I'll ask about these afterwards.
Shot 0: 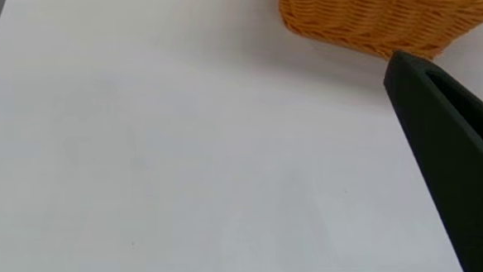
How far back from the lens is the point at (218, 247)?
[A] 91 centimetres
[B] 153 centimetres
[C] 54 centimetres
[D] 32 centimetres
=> D
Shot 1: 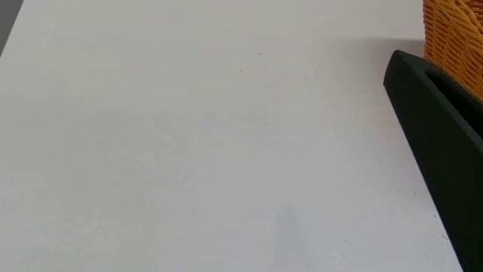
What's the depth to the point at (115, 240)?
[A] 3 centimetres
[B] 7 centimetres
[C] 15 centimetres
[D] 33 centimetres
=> D
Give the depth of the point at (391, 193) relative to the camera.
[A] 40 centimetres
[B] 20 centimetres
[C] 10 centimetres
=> A
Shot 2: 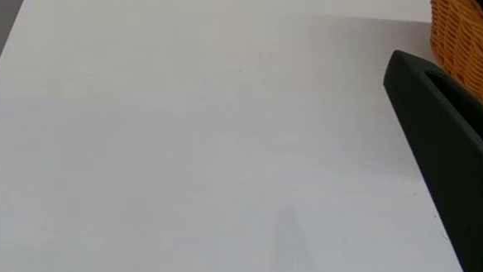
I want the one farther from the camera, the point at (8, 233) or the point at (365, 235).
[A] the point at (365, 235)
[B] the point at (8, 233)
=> A
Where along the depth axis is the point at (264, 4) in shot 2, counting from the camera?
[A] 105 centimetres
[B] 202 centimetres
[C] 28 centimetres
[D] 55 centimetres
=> D
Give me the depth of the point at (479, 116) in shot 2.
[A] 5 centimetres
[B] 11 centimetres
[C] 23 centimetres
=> B
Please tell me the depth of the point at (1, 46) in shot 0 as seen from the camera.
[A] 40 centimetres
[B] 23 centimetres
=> A
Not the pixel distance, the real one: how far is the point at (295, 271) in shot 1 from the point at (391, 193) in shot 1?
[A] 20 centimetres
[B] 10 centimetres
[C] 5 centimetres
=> B
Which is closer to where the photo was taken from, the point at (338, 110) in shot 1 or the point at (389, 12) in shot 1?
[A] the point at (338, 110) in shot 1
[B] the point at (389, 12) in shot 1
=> A
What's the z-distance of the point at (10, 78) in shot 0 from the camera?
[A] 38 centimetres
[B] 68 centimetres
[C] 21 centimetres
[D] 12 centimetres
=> A
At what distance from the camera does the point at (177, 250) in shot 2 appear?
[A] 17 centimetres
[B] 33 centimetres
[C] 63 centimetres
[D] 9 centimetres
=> B
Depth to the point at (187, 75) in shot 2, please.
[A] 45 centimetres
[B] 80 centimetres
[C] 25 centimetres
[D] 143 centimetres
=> A
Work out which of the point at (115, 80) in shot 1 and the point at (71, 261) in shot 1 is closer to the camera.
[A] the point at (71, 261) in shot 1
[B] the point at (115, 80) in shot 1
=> A
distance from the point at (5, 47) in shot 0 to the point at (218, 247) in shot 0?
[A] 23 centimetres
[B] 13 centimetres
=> A
